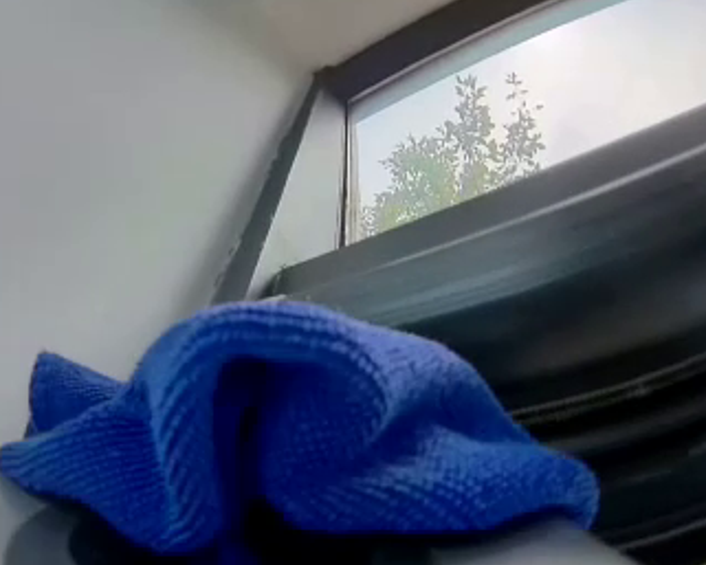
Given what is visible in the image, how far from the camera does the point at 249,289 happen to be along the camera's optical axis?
19.0 cm

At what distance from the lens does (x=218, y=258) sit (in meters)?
0.222

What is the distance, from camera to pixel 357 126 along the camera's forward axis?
2.550ft

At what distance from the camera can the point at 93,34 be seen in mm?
163

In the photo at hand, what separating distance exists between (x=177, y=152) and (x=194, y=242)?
0.077 m

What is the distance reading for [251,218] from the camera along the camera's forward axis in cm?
27.0

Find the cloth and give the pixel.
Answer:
[295,425]

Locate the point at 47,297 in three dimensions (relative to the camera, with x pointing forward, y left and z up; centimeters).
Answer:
(10.2, 12.9, -0.8)

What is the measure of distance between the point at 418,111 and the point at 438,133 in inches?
3.28

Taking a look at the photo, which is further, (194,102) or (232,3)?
(232,3)

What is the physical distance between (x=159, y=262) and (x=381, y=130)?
28.21 inches

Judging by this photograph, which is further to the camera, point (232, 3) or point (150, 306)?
point (232, 3)

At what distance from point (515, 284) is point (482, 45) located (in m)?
0.853

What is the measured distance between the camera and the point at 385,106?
2.598ft

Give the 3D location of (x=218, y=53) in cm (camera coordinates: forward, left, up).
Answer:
(34.2, 14.7, 29.0)

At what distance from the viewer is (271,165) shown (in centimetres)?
35.1

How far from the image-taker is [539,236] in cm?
10.2

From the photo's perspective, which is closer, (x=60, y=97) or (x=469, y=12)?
(x=60, y=97)
